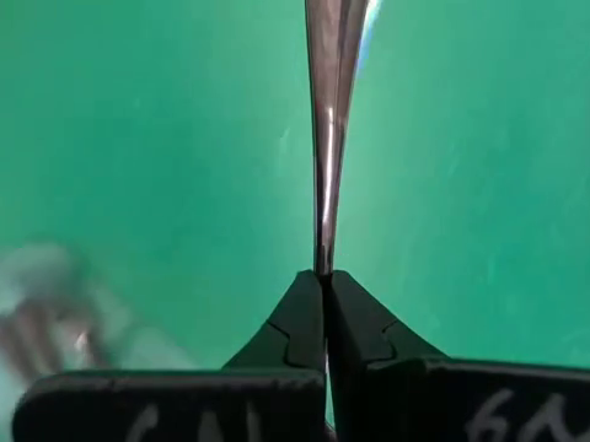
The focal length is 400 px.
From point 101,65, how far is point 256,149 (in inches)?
5.22

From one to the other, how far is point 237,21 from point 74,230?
0.205 metres

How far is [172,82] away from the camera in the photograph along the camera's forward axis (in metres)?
0.302

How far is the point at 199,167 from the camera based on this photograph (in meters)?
0.310

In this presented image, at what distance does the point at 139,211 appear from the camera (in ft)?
1.001

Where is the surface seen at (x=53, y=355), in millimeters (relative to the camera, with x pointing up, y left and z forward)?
(-105, 188, 299)

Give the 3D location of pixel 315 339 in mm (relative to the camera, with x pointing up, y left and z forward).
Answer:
(-21, -3, 70)

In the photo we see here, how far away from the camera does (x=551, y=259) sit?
1.172 ft

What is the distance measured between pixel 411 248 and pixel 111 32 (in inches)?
11.46

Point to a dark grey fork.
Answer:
(331, 123)

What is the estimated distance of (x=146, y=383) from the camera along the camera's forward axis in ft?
0.114

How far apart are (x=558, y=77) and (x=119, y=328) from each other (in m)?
0.418

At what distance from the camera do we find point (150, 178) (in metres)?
0.305

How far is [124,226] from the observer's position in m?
0.304

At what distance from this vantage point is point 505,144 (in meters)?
0.346

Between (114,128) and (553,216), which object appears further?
(553,216)
